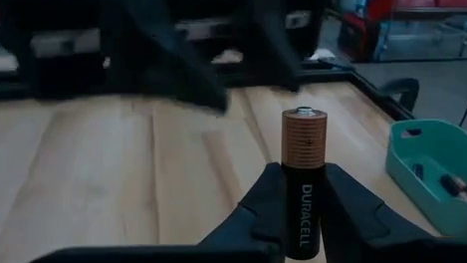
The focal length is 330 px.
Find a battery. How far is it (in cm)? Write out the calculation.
Location: (304, 180)
Edge pixels: (304, 107), (304, 259)
Span in pixels = 259 − 107 = 152 px
Actual span ≈ 4.6 cm
Distance = focal length × actual span ÷ span in pixels = 330 × 4.6 ÷ 152 = 10.0 cm
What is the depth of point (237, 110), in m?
0.522
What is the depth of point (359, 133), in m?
0.498
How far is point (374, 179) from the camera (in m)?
0.410
